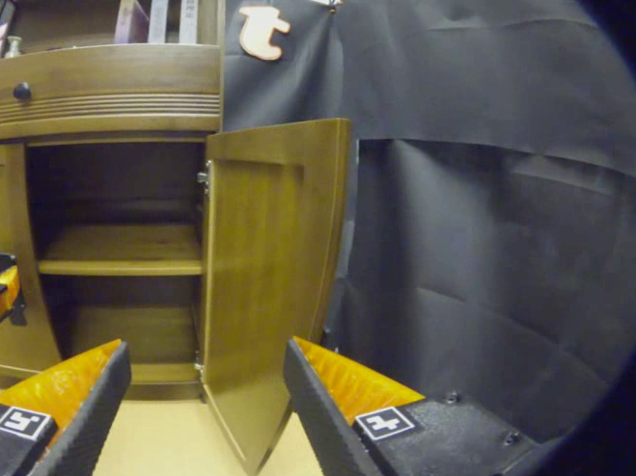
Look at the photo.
<question>Give me the depth of the bare shelf at (123, 261).</question>
<answer>40 cm.</answer>
<question>If you stretched a string from point (270, 101) straight to the bare shelf at (123, 261), how long would it be?</question>
<answer>82 cm.</answer>
<question>Point (125, 151) is how far from the camera?</question>
<answer>62 cm.</answer>
<question>Camera-to-point (58, 244) range?</question>
<answer>42 cm.</answer>
<question>Point (151, 376) to point (58, 244), how far?</question>
<answer>35 cm.</answer>
